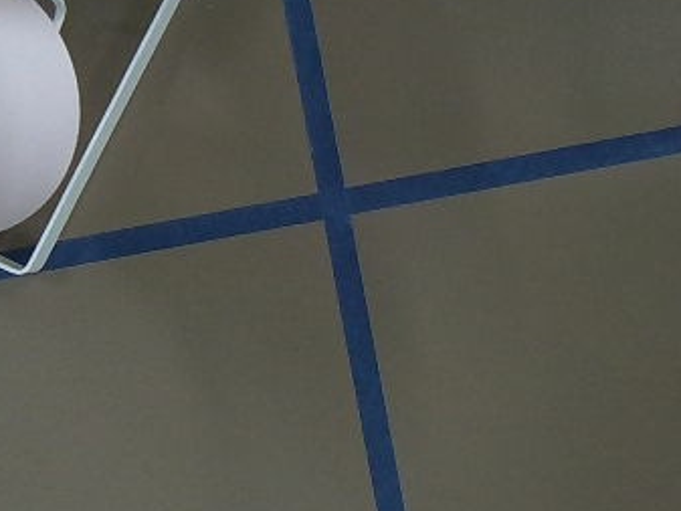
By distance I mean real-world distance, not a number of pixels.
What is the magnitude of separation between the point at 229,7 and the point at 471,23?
0.293 feet

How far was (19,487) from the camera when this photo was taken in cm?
35.0

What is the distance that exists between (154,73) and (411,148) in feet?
0.321

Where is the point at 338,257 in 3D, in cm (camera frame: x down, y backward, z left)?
(0.1, -34.6, 0.1)

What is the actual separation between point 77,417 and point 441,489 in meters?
0.136

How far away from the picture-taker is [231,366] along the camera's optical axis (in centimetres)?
34.7

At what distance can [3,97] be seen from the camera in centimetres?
23.1

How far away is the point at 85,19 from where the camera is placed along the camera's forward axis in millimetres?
344

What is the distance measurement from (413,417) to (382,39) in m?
0.140

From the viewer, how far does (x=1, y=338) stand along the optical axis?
1.142ft

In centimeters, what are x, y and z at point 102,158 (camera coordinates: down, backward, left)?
(-3.6, -34.6, 8.7)

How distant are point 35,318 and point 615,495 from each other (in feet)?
0.731

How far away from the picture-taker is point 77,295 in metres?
0.347

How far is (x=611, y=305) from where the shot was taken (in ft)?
1.131

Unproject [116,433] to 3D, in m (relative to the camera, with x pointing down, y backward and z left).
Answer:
(0.065, -0.349, 0.082)

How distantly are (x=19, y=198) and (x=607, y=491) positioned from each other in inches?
9.10

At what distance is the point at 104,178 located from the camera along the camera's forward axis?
346 millimetres

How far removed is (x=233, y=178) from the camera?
345mm
